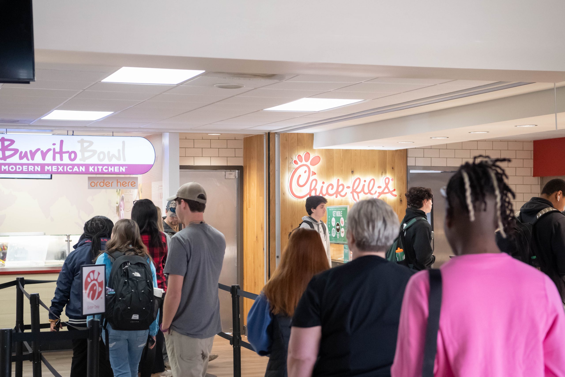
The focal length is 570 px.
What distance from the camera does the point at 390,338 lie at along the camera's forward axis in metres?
1.79

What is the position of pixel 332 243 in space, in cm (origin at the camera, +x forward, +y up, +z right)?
(795, -77, 69)

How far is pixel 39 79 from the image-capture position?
4148mm

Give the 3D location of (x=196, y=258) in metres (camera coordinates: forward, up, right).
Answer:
(3.42, -0.42, -0.51)

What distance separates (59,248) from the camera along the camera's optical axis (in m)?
6.90

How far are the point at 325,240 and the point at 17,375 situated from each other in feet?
12.1

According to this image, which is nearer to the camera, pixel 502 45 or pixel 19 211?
pixel 502 45

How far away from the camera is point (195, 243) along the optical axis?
3418 millimetres

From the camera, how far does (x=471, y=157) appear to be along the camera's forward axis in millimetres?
8977

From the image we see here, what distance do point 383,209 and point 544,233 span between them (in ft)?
10.1

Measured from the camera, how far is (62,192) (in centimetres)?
984

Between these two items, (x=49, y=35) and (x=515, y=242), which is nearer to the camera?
(x=49, y=35)

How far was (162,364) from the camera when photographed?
5773mm

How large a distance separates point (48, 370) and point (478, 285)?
592cm

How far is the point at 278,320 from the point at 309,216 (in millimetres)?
4018

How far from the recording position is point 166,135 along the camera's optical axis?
307 inches

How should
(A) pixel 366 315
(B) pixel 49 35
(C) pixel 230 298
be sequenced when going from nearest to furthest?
(A) pixel 366 315 < (B) pixel 49 35 < (C) pixel 230 298

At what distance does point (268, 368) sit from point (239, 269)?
6454 millimetres

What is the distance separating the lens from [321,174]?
802cm

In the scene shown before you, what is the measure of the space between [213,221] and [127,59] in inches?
227

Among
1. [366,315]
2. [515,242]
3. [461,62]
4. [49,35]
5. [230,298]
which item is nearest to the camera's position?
[366,315]

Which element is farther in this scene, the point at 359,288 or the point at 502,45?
the point at 502,45

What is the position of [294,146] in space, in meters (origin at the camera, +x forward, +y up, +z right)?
(7.93, 0.58, 0.16)
